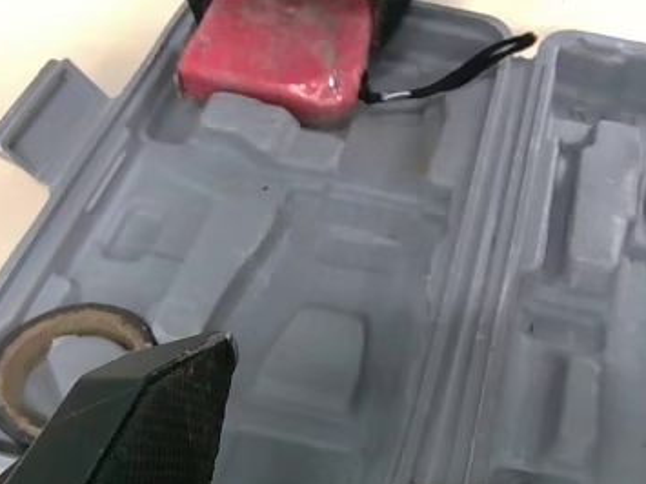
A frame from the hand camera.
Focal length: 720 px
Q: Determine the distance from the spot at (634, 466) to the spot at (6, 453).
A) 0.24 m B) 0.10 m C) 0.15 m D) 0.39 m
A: C
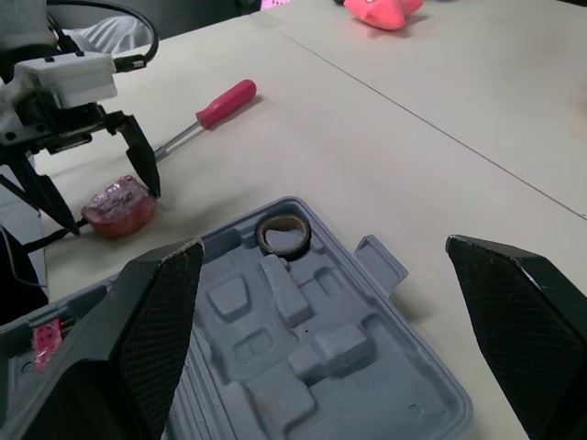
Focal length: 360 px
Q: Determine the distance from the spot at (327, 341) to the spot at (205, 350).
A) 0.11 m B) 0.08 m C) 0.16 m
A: B
